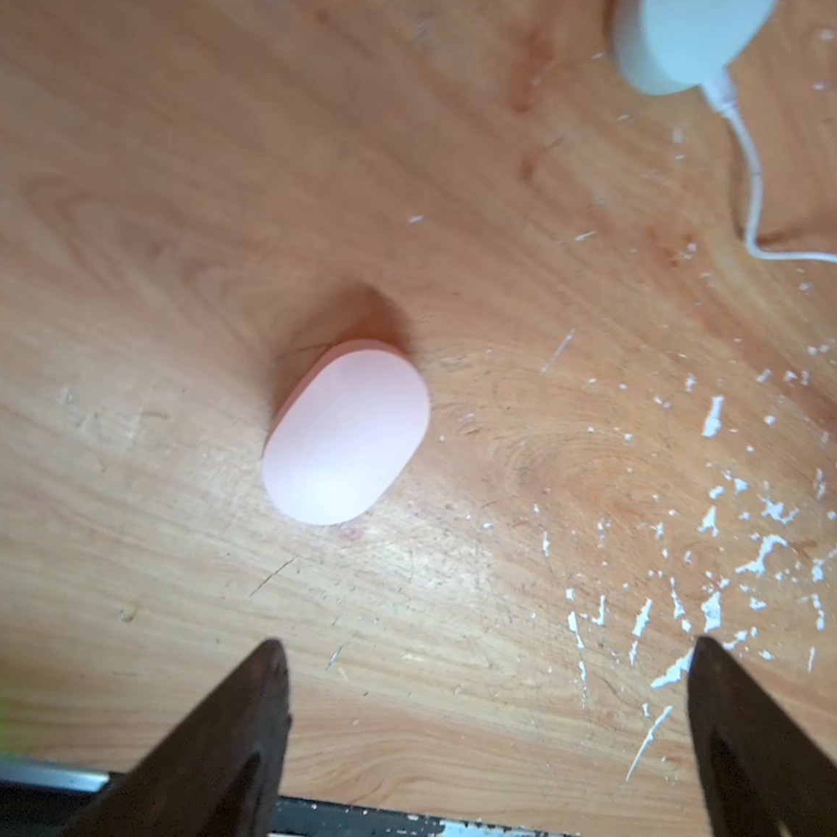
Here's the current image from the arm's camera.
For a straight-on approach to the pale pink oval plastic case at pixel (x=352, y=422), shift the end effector 4.1 centimetres to the left and 0.9 centimetres up.
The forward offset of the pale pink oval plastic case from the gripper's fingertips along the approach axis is 6.9 centimetres.
